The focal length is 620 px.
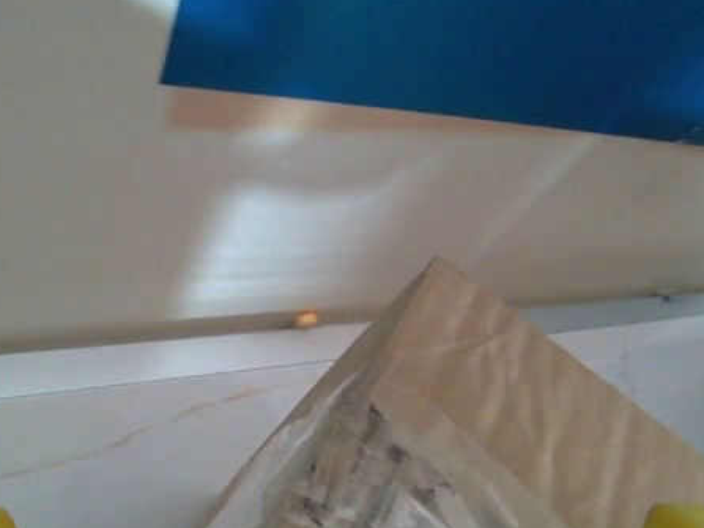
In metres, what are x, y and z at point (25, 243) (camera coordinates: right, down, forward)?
(-0.112, -0.007, 0.207)

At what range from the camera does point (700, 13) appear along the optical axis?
232 millimetres

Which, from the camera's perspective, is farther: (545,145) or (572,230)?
(572,230)

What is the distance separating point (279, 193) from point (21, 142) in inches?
3.56

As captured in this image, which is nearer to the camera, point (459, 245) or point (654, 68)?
point (654, 68)

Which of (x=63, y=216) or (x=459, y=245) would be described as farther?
(x=459, y=245)

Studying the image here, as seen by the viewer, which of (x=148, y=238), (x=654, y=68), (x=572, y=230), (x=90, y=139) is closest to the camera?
(x=90, y=139)

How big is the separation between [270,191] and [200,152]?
0.04m

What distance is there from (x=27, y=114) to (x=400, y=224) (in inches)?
6.40

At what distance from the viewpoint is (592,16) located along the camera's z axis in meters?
0.21

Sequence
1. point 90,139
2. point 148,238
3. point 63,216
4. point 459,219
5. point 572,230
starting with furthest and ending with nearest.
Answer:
point 572,230
point 459,219
point 148,238
point 63,216
point 90,139

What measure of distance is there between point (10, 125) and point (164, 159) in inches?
1.83

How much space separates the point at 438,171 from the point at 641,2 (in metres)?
0.09

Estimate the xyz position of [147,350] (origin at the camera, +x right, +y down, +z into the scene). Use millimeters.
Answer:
(-92, 39, 272)

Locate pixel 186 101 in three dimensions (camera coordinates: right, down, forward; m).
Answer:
(-0.049, -0.048, 0.183)

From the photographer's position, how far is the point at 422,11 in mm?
187

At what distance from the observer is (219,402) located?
266mm

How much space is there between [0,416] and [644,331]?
1.296 feet

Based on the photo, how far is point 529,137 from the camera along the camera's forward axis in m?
0.26

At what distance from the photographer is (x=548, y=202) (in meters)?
0.31

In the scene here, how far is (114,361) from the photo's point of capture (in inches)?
10.28

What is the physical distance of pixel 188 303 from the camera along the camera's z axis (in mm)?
276

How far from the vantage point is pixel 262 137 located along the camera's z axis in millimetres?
207
